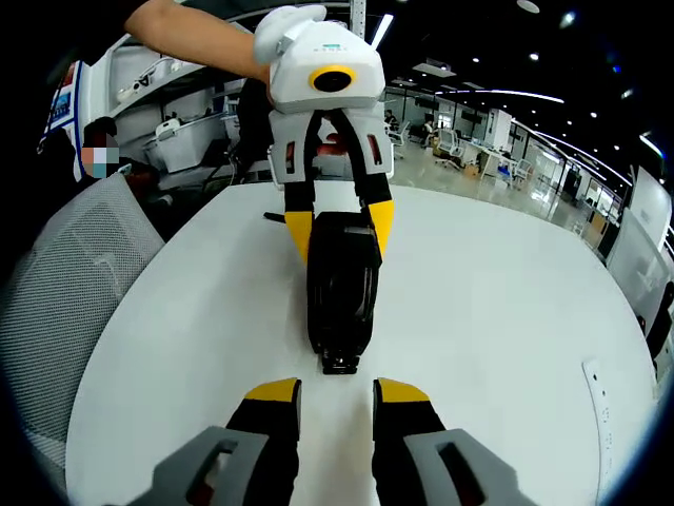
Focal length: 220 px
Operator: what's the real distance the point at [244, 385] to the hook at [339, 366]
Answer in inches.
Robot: 2.8 inches
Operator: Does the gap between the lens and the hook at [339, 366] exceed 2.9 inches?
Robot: yes
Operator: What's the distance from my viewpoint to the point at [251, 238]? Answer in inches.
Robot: 10.6 inches
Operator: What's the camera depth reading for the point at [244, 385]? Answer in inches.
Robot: 5.3 inches
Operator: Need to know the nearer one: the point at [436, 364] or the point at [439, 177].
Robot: the point at [436, 364]
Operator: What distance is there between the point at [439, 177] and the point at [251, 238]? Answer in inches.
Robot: 126.6 inches
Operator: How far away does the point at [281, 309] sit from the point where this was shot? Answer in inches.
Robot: 7.4 inches
